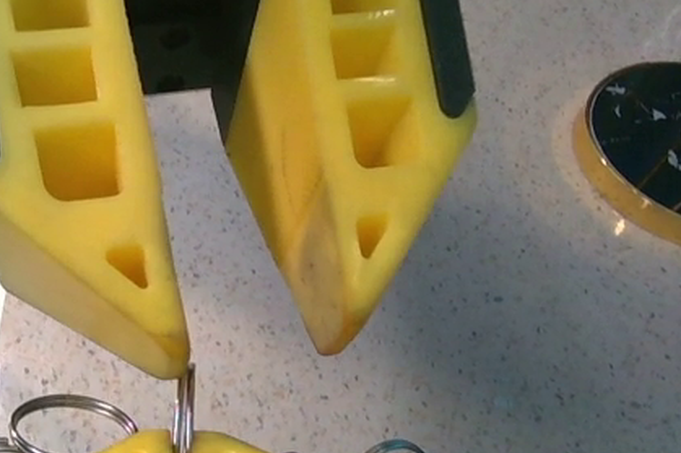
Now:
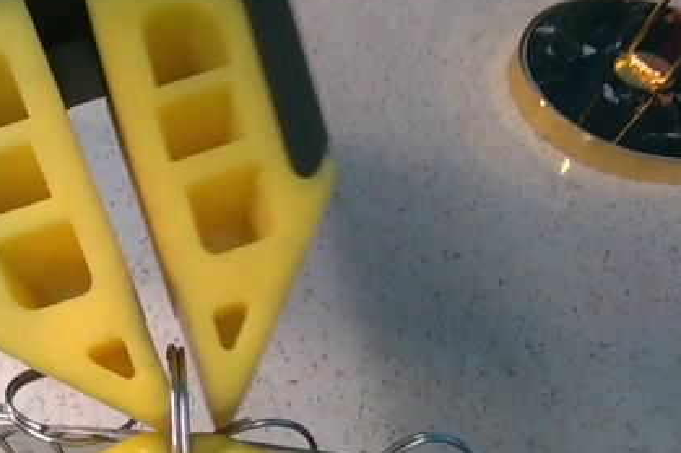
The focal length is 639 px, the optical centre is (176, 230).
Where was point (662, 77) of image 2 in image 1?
out of view
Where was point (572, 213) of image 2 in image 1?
[620, 273]
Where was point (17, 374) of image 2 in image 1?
[67, 354]
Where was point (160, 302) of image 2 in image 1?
[206, 307]
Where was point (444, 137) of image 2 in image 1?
[500, 183]
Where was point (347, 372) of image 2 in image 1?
[376, 396]
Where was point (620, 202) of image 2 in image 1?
[671, 268]
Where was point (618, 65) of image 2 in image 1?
out of view
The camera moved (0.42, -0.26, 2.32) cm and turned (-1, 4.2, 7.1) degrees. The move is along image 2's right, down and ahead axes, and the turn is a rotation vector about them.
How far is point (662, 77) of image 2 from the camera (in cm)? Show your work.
Match in image 1: out of view, so can't triangulate
Estimated depth ~ 40.5 cm
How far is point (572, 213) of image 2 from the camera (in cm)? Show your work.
Match in image 1: (620, 273)
Lens distortion: too large to triangulate
Estimated depth ~ 37.8 cm
